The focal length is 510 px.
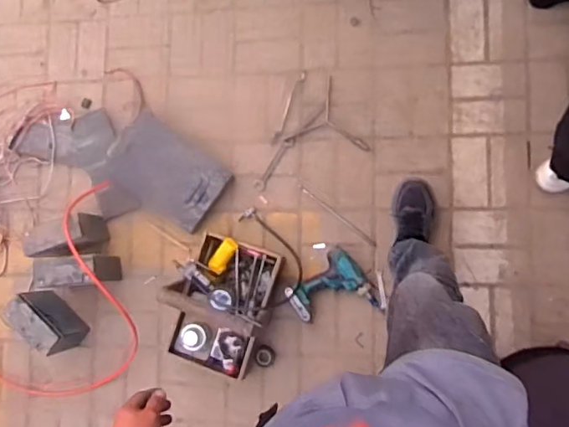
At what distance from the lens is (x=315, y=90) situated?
4.729 ft

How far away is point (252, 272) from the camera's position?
1.37 metres

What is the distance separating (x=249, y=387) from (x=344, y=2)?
110.4 cm

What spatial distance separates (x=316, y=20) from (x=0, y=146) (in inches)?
40.35

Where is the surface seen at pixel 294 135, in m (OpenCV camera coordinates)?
(0.026, -0.218, 1.427)

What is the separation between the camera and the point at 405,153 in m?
1.40

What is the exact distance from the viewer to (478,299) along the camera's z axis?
134.2cm

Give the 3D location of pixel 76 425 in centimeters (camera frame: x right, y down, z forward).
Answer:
(-59.8, 61.0, 143.4)

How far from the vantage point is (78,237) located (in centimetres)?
130.2

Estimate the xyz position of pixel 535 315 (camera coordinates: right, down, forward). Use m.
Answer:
(0.628, 0.256, 1.325)

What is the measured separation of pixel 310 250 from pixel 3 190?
0.95 metres

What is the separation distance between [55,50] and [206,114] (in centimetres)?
54.5

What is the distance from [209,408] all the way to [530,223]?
98.5cm

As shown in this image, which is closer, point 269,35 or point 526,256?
point 526,256

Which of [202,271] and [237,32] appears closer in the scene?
[202,271]

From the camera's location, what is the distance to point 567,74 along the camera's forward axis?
1.38 meters

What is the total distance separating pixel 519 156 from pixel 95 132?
1.19m

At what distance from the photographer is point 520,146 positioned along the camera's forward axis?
1.37 meters

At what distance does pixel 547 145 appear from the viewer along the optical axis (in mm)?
1345

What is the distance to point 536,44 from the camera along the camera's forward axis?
1.40 m
